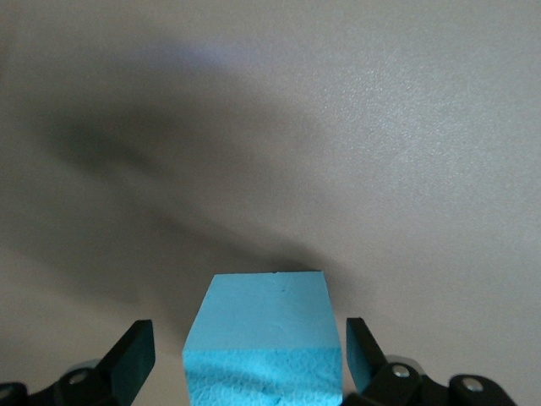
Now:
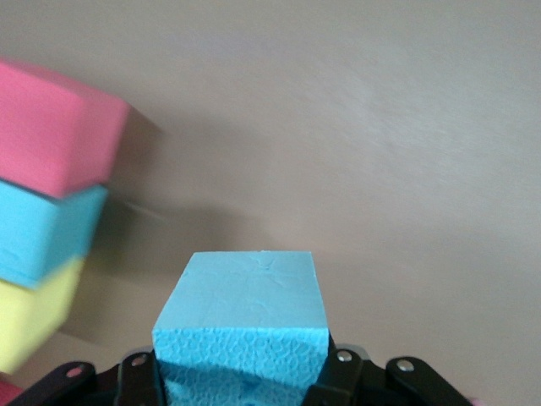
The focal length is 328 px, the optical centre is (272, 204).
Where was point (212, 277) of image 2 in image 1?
moved
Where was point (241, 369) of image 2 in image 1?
moved
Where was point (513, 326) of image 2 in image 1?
[441, 285]
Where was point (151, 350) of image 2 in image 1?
on the gripper
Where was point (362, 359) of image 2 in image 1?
on the gripper
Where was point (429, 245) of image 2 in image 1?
[316, 118]
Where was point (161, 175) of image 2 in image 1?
out of view
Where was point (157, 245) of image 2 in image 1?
out of view
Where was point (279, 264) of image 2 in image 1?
moved
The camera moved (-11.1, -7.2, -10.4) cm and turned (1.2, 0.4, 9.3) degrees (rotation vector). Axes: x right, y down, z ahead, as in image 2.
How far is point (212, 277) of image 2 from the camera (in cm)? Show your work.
In image 1: it moved, so can't triangulate
Estimated depth ≈ 13.7 cm
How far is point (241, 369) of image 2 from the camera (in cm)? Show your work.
In image 1: it moved, so can't triangulate
Estimated depth ≈ 10.8 cm
